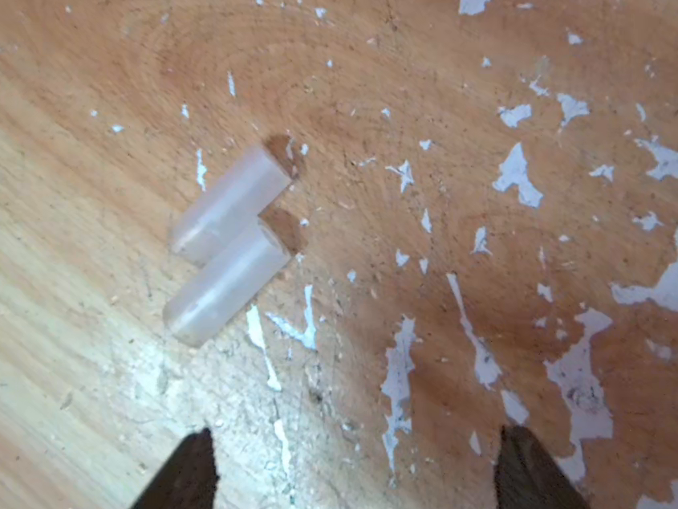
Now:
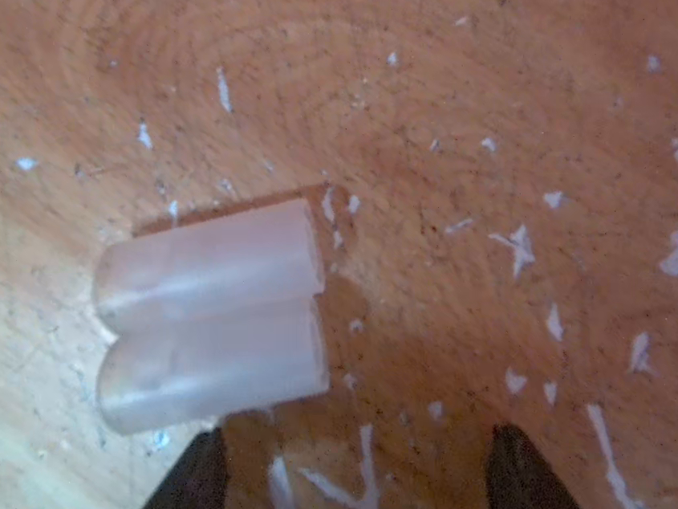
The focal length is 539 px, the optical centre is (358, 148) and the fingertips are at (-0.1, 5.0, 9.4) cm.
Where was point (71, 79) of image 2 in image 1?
[145, 80]
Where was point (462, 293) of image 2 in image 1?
[369, 203]
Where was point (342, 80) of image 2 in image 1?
[300, 76]
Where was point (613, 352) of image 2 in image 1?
[463, 240]
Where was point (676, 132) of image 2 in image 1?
[501, 103]
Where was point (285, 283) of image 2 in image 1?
[263, 198]
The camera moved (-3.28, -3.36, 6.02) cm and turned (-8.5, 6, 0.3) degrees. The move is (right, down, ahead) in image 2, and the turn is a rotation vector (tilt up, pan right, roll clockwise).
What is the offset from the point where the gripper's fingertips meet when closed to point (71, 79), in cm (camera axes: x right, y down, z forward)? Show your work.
Match in image 1: (145, 80)
Lens distortion: small
Corrected for the turn = (145, 80) rotated by (8.5, -6, -0.3) degrees = (68, -8)
Shift in y = -8 - 79 = -87 px
Pixels from centre = -8 - 148 = -156 px
Depth = (focal length * move down - pixels from centre * move ahead) / shift = (539 * (-3.36) - (-156) * 6.02) / (-87) = (-1811.04 - (-939.12)) / (-87) = -871.92 / (-87) = 10.0 cm
Right of the camera = (x - centre x) * depth / focal length = (71 - 358) * 10.0 / 539 = -5.3 cm
Down from the camera = (y - centre y) * depth / focal length = (79 - 148) * 10.0 / 539 = -1.3 cm
Offset = (right, down, depth) - fingertips = (-5.3, -1.3, 10.0) - (-0.1, 5.0, 9.4) = (-5.2, -6.3, 0.6) cm
Is that point where the fingertips would close? no
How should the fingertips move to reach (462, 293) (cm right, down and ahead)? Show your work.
Match in image 1: (369, 203)
Lens distortion: small
Corrected for the turn = (369, 203) rotated by (8.5, -6, -0.3) degrees = (312, 123)
Shift in y = 123 - 293 = -170 px
Pixels from centre = 123 - 148 = -25 px
Depth = (focal length * move down - pixels from centre * move ahead) / shift = (539 * (-3.36) - (-25) * 6.02) / (-170) = (-1811.04 - (-150.5)) / (-170) = -1660.54 / (-170) = 9.8 cm
Right of the camera = (x - centre x) * depth / focal length = (462 - 358) * 9.8 / 539 = 1.9 cm
Down from the camera = (y - centre y) * depth / focal length = (293 - 148) * 9.8 / 539 = 2.6 cm
Offset = (right, down, depth) - fingertips = (1.9, 2.6, 9.8) - (-0.1, 5.0, 9.4) = (2.0, -2.4, 0.4) cm
Is that point where the fingertips would close? no
